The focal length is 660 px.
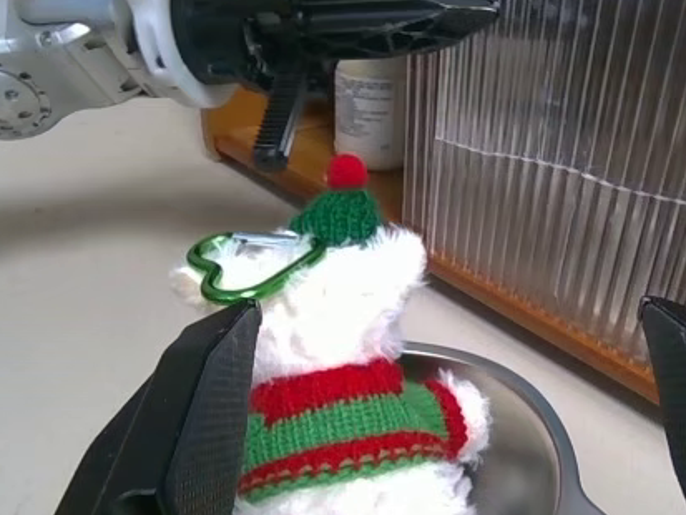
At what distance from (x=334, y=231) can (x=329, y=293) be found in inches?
1.05

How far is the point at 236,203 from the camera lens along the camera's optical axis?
0.44 meters

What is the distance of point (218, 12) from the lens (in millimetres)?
246

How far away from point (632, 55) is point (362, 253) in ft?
0.40

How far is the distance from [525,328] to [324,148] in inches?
7.94

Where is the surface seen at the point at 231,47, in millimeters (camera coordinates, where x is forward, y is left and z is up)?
(255, 41, 78)

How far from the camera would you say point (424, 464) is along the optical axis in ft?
0.57

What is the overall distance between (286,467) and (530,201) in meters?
0.17

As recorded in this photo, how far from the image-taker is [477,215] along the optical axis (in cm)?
30.7

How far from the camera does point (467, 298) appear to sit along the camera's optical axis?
0.34 metres

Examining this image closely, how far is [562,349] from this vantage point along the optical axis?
0.30 meters

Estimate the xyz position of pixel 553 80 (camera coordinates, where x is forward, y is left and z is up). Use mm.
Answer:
(252, -82, 68)

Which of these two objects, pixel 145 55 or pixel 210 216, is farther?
pixel 210 216

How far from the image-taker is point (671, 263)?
0.24 m

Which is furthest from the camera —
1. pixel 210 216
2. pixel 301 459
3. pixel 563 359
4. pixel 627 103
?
pixel 210 216

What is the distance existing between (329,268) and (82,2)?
6.25 inches

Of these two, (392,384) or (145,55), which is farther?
(145,55)

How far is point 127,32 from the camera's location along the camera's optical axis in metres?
0.27

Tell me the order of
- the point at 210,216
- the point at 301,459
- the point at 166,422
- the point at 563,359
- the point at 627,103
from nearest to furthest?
the point at 166,422 < the point at 301,459 < the point at 627,103 < the point at 563,359 < the point at 210,216

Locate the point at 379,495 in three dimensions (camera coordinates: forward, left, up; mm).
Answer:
(163, -9, -60)

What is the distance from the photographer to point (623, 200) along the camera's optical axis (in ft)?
0.80

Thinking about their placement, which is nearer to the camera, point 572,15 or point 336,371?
point 336,371
